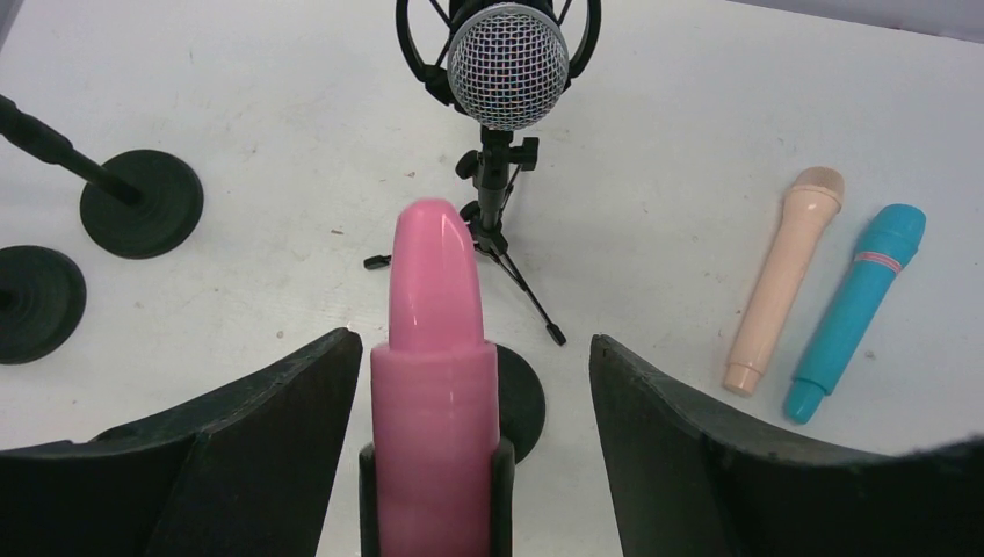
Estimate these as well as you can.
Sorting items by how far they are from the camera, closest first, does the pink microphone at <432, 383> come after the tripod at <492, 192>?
no
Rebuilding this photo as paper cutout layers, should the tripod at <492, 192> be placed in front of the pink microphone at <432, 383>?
no
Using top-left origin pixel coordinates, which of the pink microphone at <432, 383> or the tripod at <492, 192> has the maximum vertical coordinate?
the pink microphone
